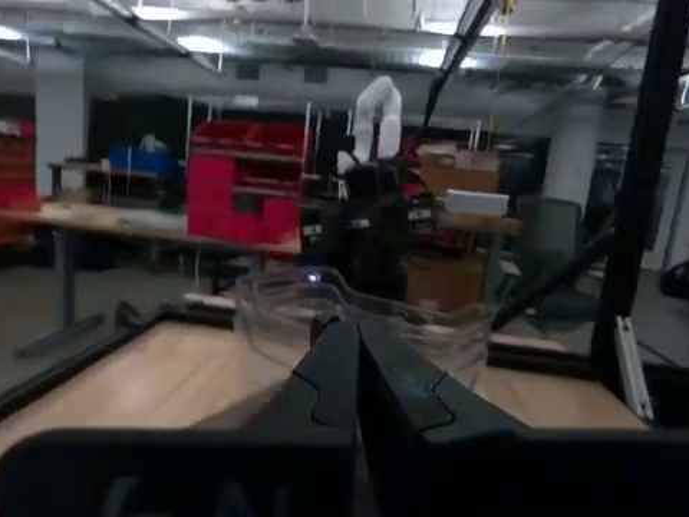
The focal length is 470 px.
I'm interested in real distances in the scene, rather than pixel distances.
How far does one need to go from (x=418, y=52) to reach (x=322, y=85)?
1.067m

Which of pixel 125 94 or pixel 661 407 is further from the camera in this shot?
pixel 125 94

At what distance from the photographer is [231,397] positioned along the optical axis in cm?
56.4

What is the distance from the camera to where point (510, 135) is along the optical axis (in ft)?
16.506

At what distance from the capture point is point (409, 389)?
71mm

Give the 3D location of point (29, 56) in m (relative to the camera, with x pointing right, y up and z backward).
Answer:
(-3.351, 2.145, -4.727)

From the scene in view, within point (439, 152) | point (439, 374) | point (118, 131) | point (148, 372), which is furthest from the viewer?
point (118, 131)

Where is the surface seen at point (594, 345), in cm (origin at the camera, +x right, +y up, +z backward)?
(40.1, -14.0, -76.4)

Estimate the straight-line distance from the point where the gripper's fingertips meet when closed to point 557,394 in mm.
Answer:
681

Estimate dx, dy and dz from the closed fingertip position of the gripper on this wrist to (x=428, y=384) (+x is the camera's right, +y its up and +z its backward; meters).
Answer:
(0.009, 0.000, 0.037)

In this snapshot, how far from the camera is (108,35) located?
15.495 feet

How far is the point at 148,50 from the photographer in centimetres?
492.9

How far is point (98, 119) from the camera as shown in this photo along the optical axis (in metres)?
4.700

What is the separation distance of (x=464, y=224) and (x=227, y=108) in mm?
3265

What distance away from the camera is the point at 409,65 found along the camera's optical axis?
504.4 cm

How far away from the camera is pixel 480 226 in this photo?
227.8 cm

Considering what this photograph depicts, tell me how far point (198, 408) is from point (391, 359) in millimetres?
502

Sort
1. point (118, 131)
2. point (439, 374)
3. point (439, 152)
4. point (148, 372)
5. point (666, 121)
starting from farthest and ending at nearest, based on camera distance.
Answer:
point (118, 131) > point (439, 152) > point (666, 121) > point (148, 372) > point (439, 374)

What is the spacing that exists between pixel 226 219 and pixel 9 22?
4.400 m

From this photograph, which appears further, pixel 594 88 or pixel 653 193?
pixel 594 88

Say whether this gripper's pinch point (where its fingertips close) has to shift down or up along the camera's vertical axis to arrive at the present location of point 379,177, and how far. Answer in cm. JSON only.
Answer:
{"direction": "up", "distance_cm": 13.1}

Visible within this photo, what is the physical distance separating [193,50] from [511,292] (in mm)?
4115

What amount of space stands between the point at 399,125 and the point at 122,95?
3728 millimetres

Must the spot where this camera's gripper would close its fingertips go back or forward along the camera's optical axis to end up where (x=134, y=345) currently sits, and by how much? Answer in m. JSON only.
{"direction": "forward", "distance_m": 0.569}

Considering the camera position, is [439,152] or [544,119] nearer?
[439,152]

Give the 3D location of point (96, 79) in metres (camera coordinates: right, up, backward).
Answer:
(-2.685, 1.936, -4.871)

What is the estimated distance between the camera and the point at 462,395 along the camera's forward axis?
2.76 inches
